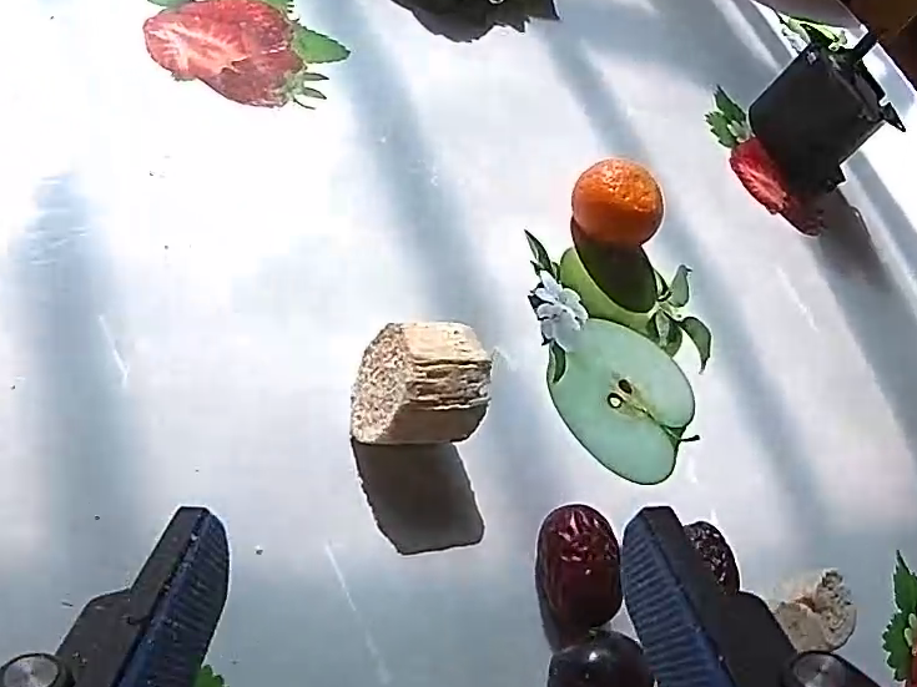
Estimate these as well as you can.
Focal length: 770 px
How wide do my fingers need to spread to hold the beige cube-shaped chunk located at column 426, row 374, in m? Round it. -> 0.03 metres
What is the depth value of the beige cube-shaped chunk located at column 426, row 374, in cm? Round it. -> 17 centimetres
